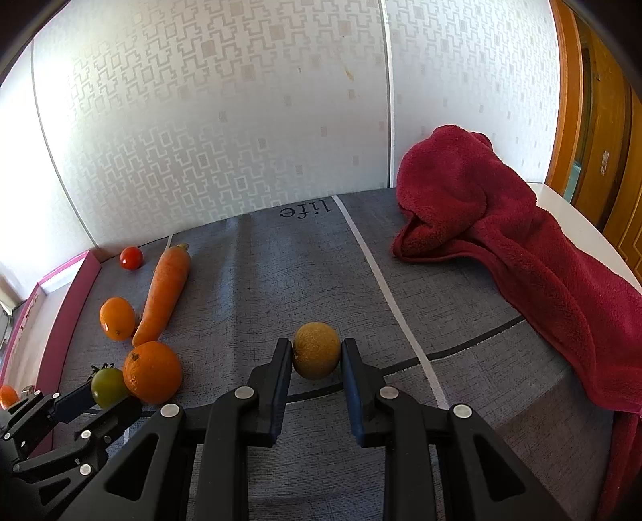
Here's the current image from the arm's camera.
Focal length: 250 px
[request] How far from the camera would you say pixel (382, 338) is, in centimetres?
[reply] 13.8cm
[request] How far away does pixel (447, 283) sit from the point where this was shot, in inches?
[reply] 6.3in
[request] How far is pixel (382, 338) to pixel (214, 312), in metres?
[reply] 0.116m
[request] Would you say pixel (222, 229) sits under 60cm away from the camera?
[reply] yes
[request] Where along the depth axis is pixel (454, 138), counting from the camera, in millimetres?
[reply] 165mm
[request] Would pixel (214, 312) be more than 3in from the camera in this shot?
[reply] yes
